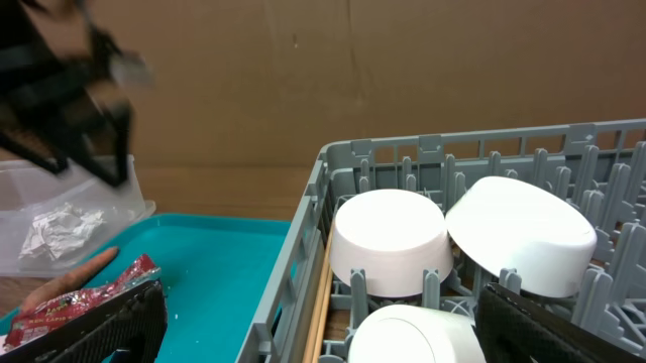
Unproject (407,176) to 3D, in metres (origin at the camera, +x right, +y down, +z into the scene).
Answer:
(0.117, -0.004, 0.441)

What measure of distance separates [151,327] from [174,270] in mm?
355

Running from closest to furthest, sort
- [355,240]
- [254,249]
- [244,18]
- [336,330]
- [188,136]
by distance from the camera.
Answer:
[355,240], [336,330], [254,249], [244,18], [188,136]

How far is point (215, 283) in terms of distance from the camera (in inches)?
14.77

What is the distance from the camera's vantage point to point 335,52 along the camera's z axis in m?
0.56

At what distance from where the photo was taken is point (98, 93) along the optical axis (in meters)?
0.26

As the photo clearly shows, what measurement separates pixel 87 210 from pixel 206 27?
1.237ft

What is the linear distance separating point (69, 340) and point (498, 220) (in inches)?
10.67

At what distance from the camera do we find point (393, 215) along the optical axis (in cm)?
29.1

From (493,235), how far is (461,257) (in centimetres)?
6.1

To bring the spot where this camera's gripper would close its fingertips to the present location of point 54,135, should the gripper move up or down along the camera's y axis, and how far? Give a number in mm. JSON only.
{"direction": "up", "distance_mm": 66}

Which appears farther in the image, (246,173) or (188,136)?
(188,136)

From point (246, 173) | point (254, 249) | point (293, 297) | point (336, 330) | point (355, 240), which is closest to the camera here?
point (293, 297)

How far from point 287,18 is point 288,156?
0.840 ft

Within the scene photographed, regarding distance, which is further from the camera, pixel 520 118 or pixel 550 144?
pixel 520 118

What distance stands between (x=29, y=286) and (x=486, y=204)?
0.55 meters

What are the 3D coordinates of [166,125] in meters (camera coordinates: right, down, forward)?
(-0.348, -0.123, 0.736)

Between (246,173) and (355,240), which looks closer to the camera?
(355,240)

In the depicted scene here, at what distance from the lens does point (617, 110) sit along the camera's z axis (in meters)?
0.47

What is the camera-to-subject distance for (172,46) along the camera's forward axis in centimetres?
64.4

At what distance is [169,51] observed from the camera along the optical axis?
2.133 feet

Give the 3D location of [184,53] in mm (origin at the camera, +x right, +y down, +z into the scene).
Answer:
(-268, -249, 642)

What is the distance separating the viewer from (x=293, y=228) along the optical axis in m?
0.28

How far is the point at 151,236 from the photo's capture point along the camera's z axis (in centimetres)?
48.9

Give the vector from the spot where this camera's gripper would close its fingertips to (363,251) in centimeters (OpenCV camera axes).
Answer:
(3.5, 2.3, 16.8)

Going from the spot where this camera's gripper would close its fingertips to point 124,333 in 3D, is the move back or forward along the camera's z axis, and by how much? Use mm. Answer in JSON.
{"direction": "back", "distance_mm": 19}

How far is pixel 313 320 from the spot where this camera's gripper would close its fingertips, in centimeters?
20.0
